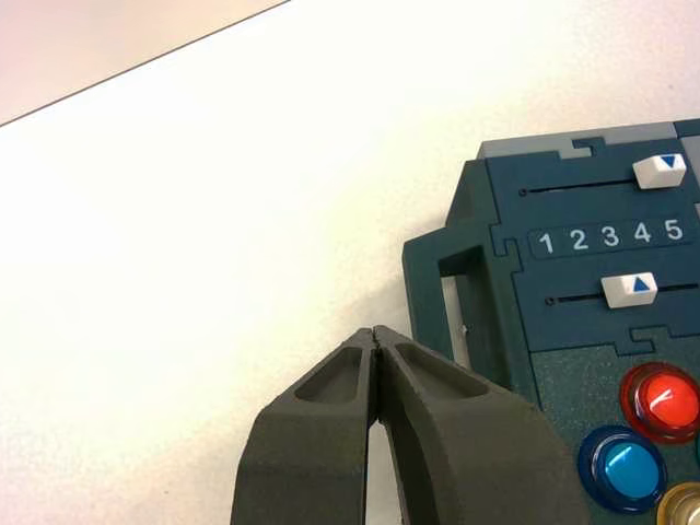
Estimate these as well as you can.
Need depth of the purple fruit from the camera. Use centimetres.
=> purple fruit not visible
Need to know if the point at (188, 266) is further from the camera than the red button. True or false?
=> true
